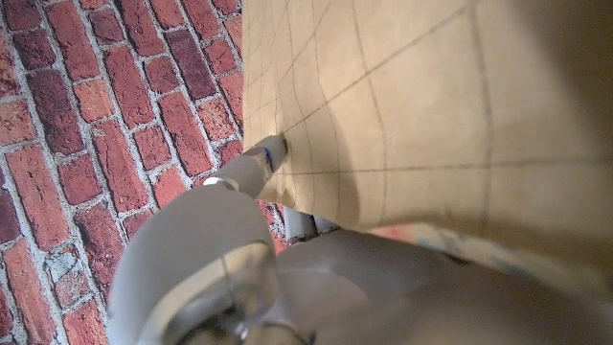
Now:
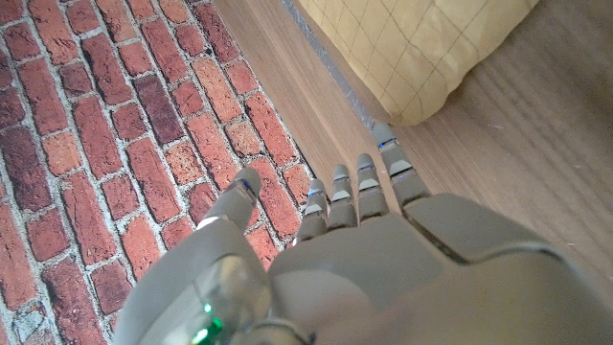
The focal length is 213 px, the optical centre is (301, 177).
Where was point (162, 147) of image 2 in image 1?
[194, 102]
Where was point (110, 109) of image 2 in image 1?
[142, 61]
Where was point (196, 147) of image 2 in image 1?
[229, 104]
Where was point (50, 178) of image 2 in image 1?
[82, 124]
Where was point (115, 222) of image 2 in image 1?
[147, 172]
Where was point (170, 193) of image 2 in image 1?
[202, 147]
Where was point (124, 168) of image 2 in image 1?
[156, 119]
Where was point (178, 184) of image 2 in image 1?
[210, 140]
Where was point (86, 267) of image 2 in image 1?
[118, 214]
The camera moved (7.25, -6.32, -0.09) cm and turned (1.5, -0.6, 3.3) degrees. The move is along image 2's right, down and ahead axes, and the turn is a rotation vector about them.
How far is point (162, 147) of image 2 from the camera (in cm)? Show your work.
In image 1: (194, 102)
Lens distortion: small
Without the rotation = (194, 102) rotated by (-1.5, 0.6, -3.3) degrees = (194, 115)
Shift in x = 194 - 162 = 32 px
Pixels from centre = 194 - 301 = -107 px
Depth = (focal length * move right - pixels from centre * move ahead) / shift = (213 * 7.25 - (-107) * (-0.09)) / 32 = (1544.25 - 9.63) / 32 = 1534.62 / 32 = 48.0 cm
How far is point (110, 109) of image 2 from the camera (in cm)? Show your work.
In image 1: (142, 61)
Lens distortion: small, but non-square pixels can throw off triangulation
Depth by eye ~ 48.3 cm
